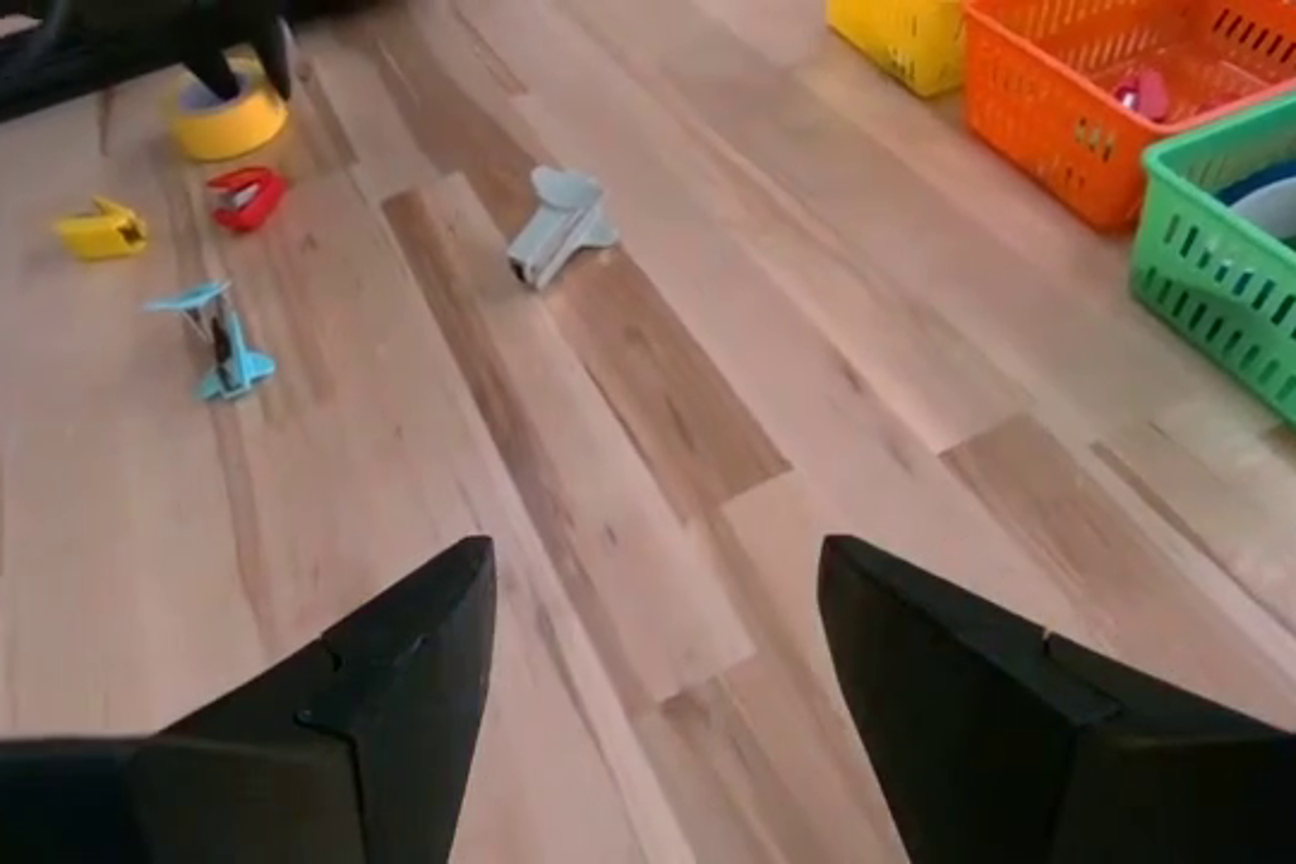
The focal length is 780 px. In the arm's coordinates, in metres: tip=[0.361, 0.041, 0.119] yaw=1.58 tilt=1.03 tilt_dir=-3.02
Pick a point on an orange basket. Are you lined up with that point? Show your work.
Orange basket: at (1234, 51)
Where the gripper would land if lowered vertically: (725, 787)
Error right in the image: about 0.265 m
Error up in the image: about 0.304 m
Image right, in the arm's axes = (cos(yaw), sin(yaw)) = (cos(1.58), sin(1.58)) = (-0.009, 1.000)
Image up, in the arm's axes = (-sin(yaw), cos(yaw)) = (-1.000, -0.009)
Move = error right * image right + error up * image up = 0.265 * (-0.009, 1.000) + 0.304 * (-1.000, -0.009) = (-0.306, 0.262) m
Target = tip + move = (0.361, 0.041) + (-0.306, 0.262) = (0.055, 0.303) m
Length of the move = sqrt((-0.306)^2 + 0.262^2) = 0.403 m
Lined up (within 0.02 m)? 0.403 >= 0.02, so no
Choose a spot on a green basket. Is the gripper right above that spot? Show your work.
Green basket: at (1244, 298)
Where the gripper would land if lowered vertically: (725, 787)
Error right in the image: about 0.179 m
Error up in the image: about 0.130 m
Image right, in the arm's axes = (cos(yaw), sin(yaw)) = (cos(1.58), sin(1.58)) = (-0.009, 1.000)
Image up, in the arm's axes = (-sin(yaw), cos(yaw)) = (-1.000, -0.009)
Move = error right * image right + error up * image up = 0.179 * (-0.009, 1.000) + 0.130 * (-1.000, -0.009) = (-0.132, 0.178) m
Target = tip + move = (0.361, 0.041) + (-0.132, 0.178) = (0.229, 0.219) m
Length of the move = sqrt((-0.132)^2 + 0.178^2) = 0.222 m
Lined up (within 0.02 m)? 0.222 >= 0.02, so no
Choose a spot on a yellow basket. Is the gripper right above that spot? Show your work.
Yellow basket: at (913, 58)
Where the gripper would land if lowered vertically: (725, 787)
Error right in the image: about 0.122 m
Error up in the image: about 0.313 m
Image right, in the arm's axes = (cos(yaw), sin(yaw)) = (cos(1.58), sin(1.58)) = (-0.009, 1.000)
Image up, in the arm's axes = (-sin(yaw), cos(yaw)) = (-1.000, -0.009)
Move = error right * image right + error up * image up = 0.122 * (-0.009, 1.000) + 0.313 * (-1.000, -0.009) = (-0.314, 0.119) m
Target = tip + move = (0.361, 0.041) + (-0.314, 0.119) = (0.047, 0.160) m
Length of the move = sqrt((-0.314)^2 + 0.119^2) = 0.336 m
Lined up (within 0.02 m)? 0.336 >= 0.02, so no
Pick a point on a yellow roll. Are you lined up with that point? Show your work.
Yellow roll: at (222, 130)
Where the gripper would land if lowered vertically: (725, 787)
Error right in the image: about -0.235 m
Error up in the image: about 0.332 m
Image right, in the arm's axes = (cos(yaw), sin(yaw)) = (cos(1.58), sin(1.58)) = (-0.009, 1.000)
Image up, in the arm's axes = (-sin(yaw), cos(yaw)) = (-1.000, -0.009)
Move = error right * image right + error up * image up = -0.235 * (-0.009, 1.000) + 0.332 * (-1.000, -0.009) = (-0.330, -0.238) m
Target = tip + move = (0.361, 0.041) + (-0.330, -0.238) = (0.031, -0.197) m
Length of the move = sqrt((-0.330)^2 + (-0.238)^2) = 0.407 m
Lined up (within 0.02 m)? 0.407 >= 0.02, so no
